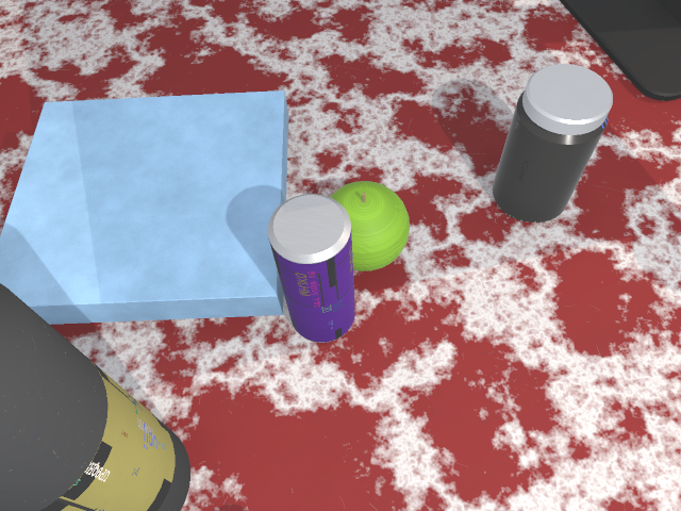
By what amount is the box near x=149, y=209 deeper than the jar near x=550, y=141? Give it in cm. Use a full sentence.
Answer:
The box near x=149, y=209 sits deeper in the scene than the jar near x=550, y=141, by 7.3 centimeters.
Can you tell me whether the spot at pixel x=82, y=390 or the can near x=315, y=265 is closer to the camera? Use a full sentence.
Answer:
Out of the spot at pixel x=82, y=390 and the can near x=315, y=265, closest to the camera is the spot at pixel x=82, y=390.
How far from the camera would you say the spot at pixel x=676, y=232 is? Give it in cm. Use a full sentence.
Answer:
In this image, the depth of the spot at pixel x=676, y=232 is roughly 50.4 centimeters.
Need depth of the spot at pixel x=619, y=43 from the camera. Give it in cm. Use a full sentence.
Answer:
The spot at pixel x=619, y=43 is at a depth of 61.6 centimeters.
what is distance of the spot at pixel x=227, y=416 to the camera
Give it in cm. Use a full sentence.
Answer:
In camera coordinates, the spot at pixel x=227, y=416 has a depth of 43.7 centimeters.
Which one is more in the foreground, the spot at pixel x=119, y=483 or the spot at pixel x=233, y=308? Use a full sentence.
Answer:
Depth-wise, of the spot at pixel x=119, y=483 and the spot at pixel x=233, y=308, the nearer is the spot at pixel x=119, y=483.
